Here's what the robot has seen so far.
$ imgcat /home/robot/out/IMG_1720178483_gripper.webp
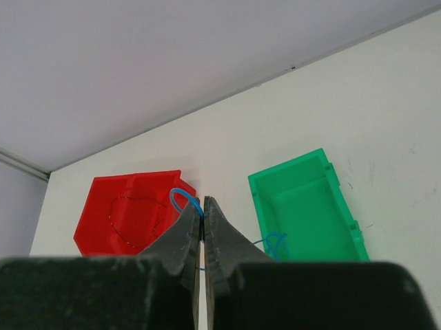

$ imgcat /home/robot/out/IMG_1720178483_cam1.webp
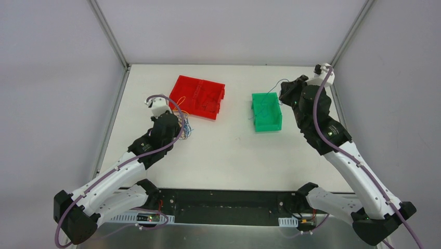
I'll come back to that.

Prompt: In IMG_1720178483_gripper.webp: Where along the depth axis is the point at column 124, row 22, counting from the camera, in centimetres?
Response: 54.2cm

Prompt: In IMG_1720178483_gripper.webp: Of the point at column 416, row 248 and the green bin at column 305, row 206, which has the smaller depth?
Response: the point at column 416, row 248

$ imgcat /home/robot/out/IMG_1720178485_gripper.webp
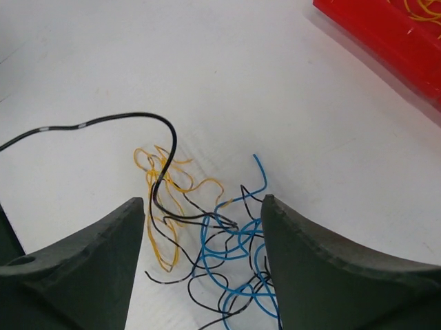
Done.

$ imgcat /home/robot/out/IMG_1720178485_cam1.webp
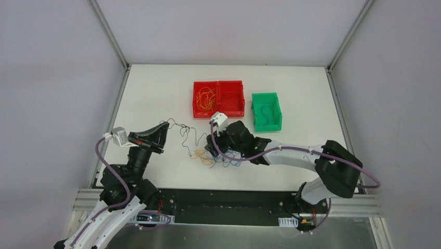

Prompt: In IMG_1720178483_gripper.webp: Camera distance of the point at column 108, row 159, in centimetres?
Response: 80.4cm

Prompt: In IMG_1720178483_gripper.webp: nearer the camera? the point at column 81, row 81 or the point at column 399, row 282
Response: the point at column 399, row 282

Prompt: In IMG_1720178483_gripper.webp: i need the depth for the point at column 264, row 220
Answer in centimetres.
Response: 42.7cm

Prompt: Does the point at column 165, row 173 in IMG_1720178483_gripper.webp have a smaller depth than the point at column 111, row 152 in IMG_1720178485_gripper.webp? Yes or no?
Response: no

